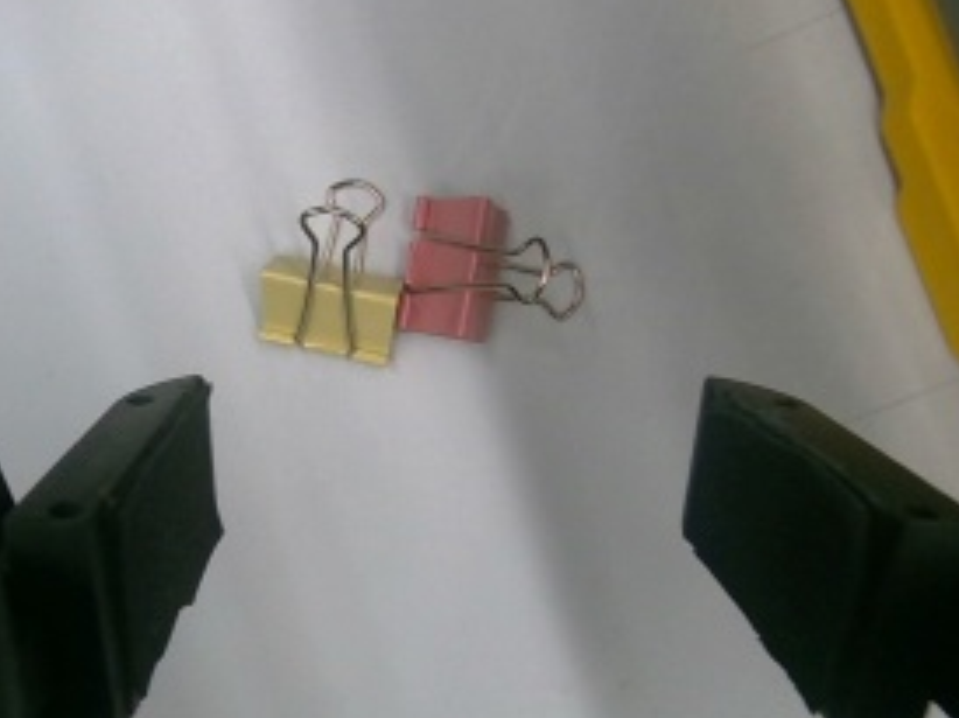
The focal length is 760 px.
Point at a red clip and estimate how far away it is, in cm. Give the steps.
Position in the image: (460, 225)
Edges: (444, 333), (464, 198)
Span in the image = √((464 - 444)² + (333 - 198)²) = 136 px
Actual span ≈ 4.0 cm
Depth = focal length × actual span / span in the image = 760 × 4.0 / 136 = 22.4 cm
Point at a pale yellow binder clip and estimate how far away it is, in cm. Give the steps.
Position in the image: (327, 302)
Edges: (320, 347), (347, 182)
Span in the image = √((347 - 320)² + (347 - 182)²) = 167 px
Actual span ≈ 5.4 cm
Depth = focal length × actual span / span in the image = 760 × 5.4 / 167 = 24.6 cm
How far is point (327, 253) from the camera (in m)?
0.244
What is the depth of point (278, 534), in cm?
25.3
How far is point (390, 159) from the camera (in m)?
0.242
